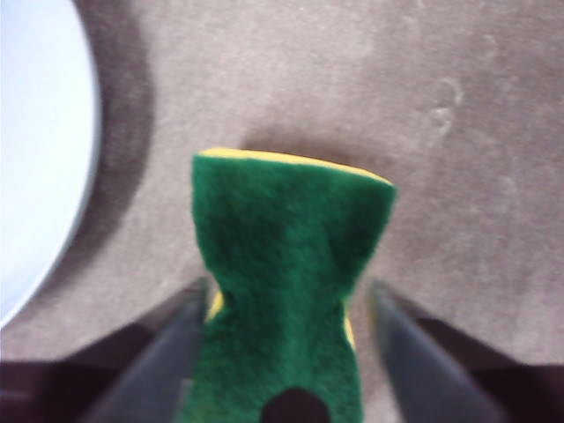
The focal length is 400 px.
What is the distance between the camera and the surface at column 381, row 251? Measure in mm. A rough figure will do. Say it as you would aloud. one hundred sixty-two millimetres
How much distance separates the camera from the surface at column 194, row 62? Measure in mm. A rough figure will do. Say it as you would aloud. one hundred seventy millimetres
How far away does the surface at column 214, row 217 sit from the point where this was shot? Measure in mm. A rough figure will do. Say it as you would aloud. one hundred twenty-nine millimetres
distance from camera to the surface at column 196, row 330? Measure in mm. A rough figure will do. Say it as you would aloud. one hundred fifteen millimetres
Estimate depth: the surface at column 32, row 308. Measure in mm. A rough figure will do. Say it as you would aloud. one hundred seventy-two millimetres
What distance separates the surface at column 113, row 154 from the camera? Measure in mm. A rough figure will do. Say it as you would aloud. one hundred seventy-one millimetres
